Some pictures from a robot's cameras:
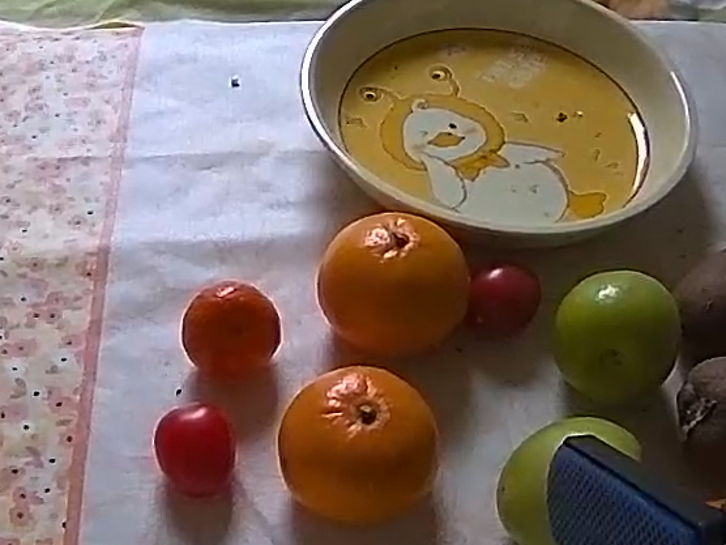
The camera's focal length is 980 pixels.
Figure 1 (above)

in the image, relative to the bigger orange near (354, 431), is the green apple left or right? Right.
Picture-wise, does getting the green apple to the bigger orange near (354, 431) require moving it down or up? Down.
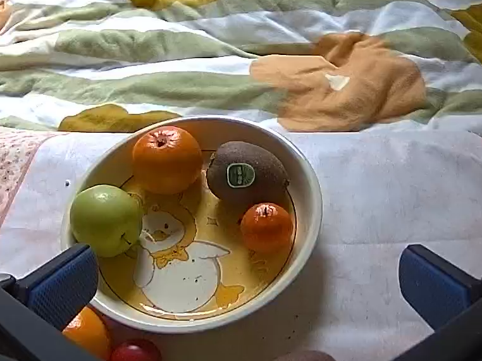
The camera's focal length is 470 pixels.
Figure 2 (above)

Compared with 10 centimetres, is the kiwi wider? No.
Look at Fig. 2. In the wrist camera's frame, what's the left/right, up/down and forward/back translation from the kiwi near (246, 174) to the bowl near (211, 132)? Left by 3.0 centimetres; up by 3.2 centimetres; forward by 6.2 centimetres.
